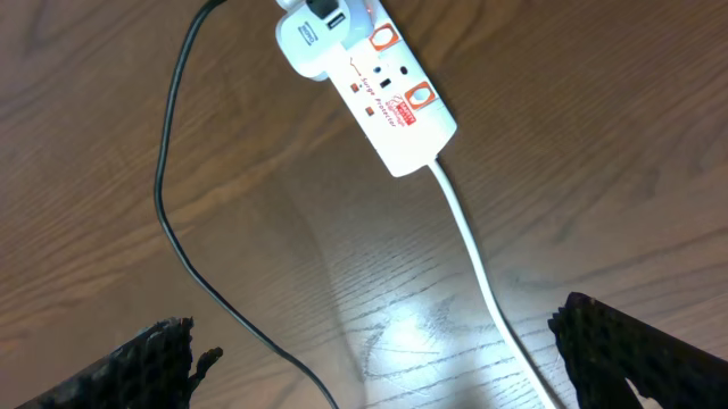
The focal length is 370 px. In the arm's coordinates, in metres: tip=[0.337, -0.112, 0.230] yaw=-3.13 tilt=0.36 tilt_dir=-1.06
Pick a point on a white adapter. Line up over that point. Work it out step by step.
White adapter: at (342, 44)
Where the gripper would land: (409, 211)
Gap right in the image ≈ -0.048 m
Gap up in the image ≈ 0.128 m
Image right, in the arm's axes = (cos(yaw), sin(yaw)) = (cos(-3.13), sin(-3.13)) = (-1.000, -0.012)
Image up, in the arm's axes = (-sin(yaw), cos(yaw)) = (0.012, -1.000)
Move = gap right · image right + gap up · image up = -0.048 · (-1.000, -0.012) + 0.128 · (0.012, -1.000) = (0.050, -0.127) m
New position = tip + move = (0.337, -0.112) + (0.050, -0.127) = (0.387, -0.239) m
Distance to move = √(0.050² + (-0.127)²) = 0.136 m
Lined up already (within 0.02 m)? 0.136 ≥ 0.02, so no
